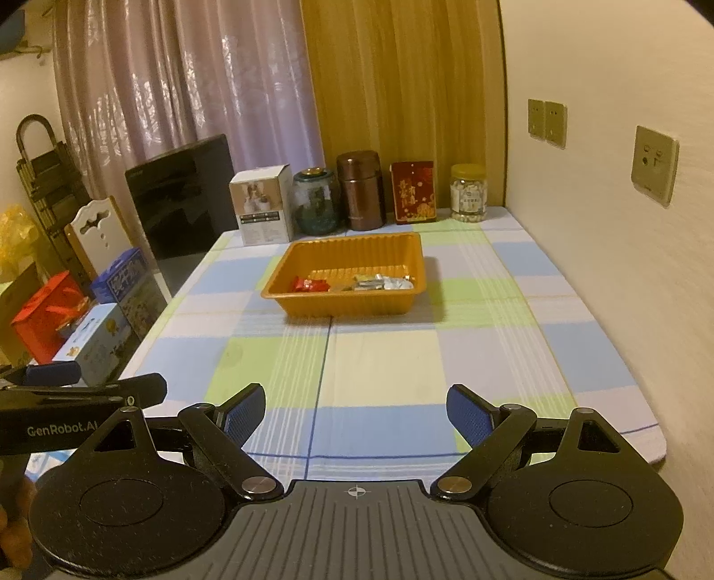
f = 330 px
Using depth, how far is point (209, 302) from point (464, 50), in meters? 0.874 meters.
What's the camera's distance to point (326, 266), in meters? 0.708 meters.
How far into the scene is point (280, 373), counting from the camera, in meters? 0.484 meters.
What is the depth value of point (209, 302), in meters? 0.664 meters.
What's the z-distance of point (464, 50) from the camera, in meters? 0.630 meters.
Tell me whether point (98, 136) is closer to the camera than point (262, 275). Nope.
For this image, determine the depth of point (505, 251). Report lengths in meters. 0.690 meters.
